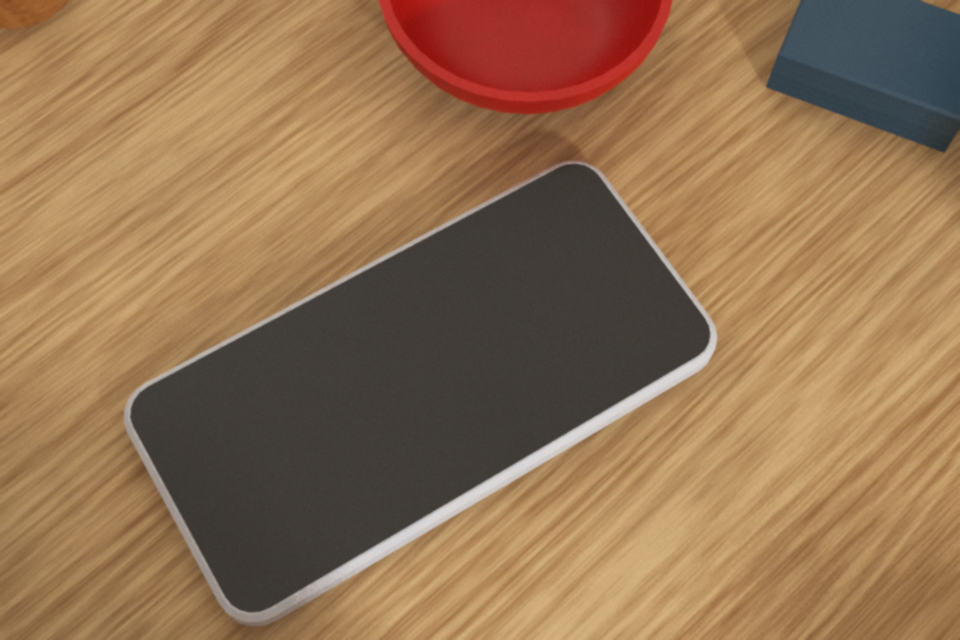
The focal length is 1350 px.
From the viewpoint of this photo, the phone near x=414, y=388 is 35.2 cm away.
The direct distance between point x=306, y=300 and the phone near x=414, y=388 works out to 3.9 cm.
From the viewpoint of this photo, point x=776, y=206 is 38.5 cm away.
As far as I can tell, point x=576, y=358 is 35.6 cm from the camera.
Measured from the camera, point x=544, y=341 is 35.8 cm away.
Relative to the camera, point x=558, y=298 sits at a depth of 36.3 cm.
In camera coordinates, point x=500, y=190 has a depth of 38.6 cm.
